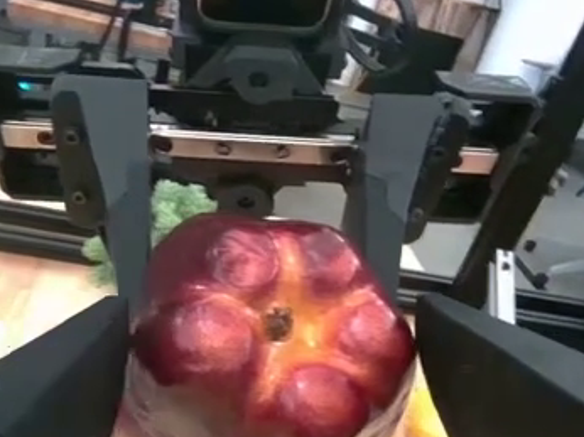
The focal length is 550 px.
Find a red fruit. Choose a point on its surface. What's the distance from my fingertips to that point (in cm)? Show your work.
Where the fingertips would meet: pixel (280, 319), depth ≈ 11.0 cm
Red fruit: pixel (272, 360), depth ≈ 9.8 cm
Forward = object depth - fingertip depth = 9.8 - 11.0 = -1.2 cm
Right of the fingertips ≈ -0.3 cm
Down from the fingertips ≈ 0.5 cm
Total distance = √(forward² + right² + down²) = √((-1.2)² + (-0.3)² + 0.5²) = 1.3 cm
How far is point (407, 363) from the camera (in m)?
0.103
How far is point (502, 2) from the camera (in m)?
4.177
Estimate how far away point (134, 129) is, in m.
0.161
